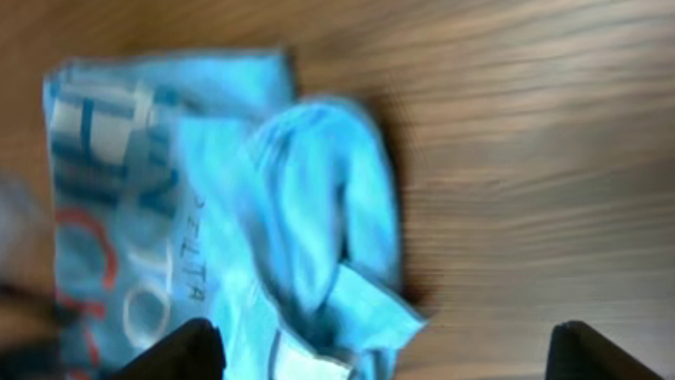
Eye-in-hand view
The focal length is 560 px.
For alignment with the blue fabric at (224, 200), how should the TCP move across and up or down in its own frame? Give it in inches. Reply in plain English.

It's 3.2 inches to the left and 2.9 inches down.

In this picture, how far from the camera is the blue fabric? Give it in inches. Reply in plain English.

11.2 inches or so.

